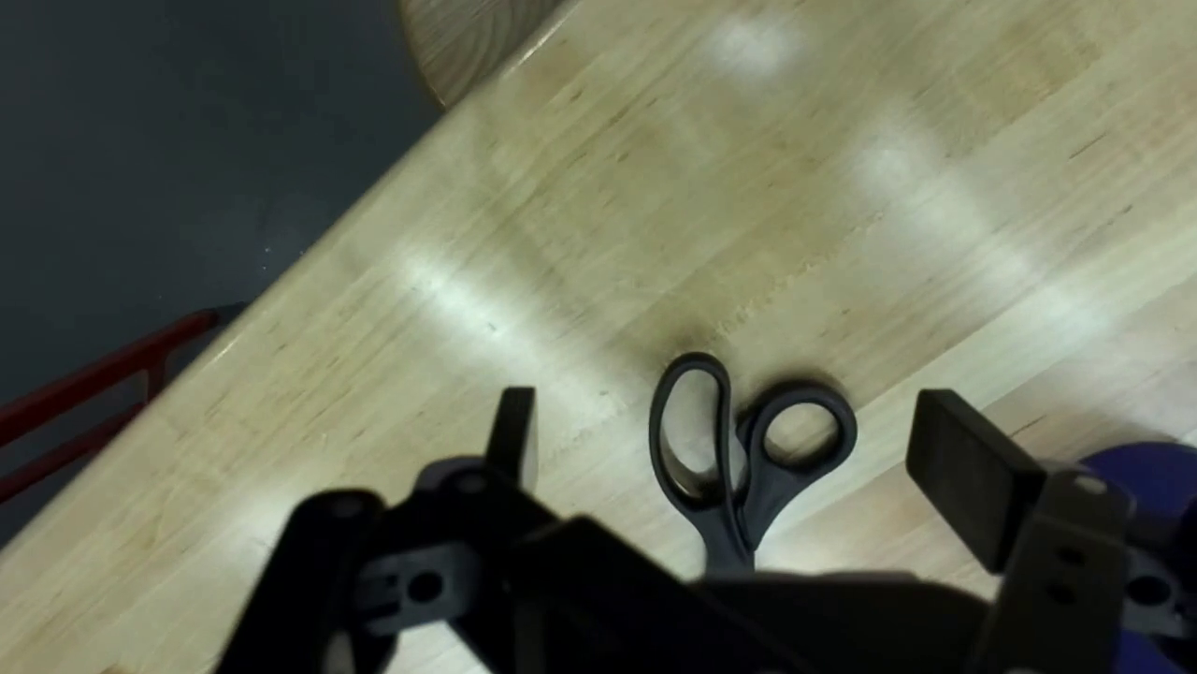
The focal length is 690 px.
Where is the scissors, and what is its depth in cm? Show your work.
Location: (729, 511)
Opposite edges: (657, 384), (791, 499)
Apparent size = √((791 - 657)² + (499 - 384)²) = 177 px
Physical size ≈ 6.9 cm
Depth = focal length × physical size / apparent size = 690 × 6.9 / 177 = 26.9 cm
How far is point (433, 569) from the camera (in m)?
0.111
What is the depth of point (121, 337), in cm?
142.6
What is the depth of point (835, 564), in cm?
27.6
